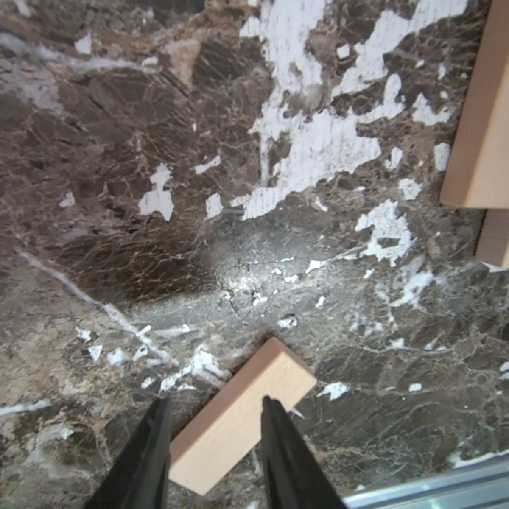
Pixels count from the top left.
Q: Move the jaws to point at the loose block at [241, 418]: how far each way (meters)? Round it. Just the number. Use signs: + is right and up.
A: (0.01, -0.05)
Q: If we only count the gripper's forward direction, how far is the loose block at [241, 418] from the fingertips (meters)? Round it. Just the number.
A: 0.03
